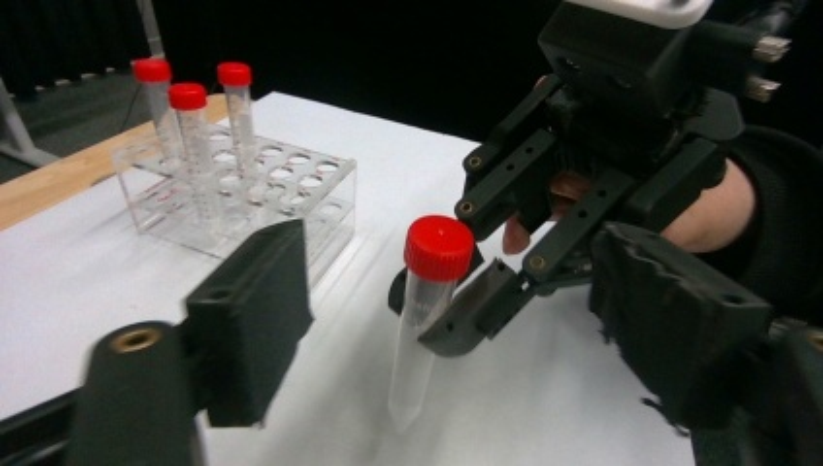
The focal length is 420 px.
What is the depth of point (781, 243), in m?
0.21
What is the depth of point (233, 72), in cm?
29.1
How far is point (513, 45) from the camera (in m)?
0.82
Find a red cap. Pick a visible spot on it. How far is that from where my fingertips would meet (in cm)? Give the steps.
Where the fingertips would meet: pixel (447, 261), depth ≈ 11.4 cm
Red cap: pixel (441, 237), depth ≈ 13.0 cm
Ahead = object depth - fingertip depth = 13.0 - 11.4 = 1.6 cm
Right of the fingertips ≈ 0.0 cm
Down from the fingertips ≈ -0.6 cm
Straight-line distance = √(ahead² + right² + down²) = √(1.6² + 0.0² + (-0.6)²) = 1.7 cm
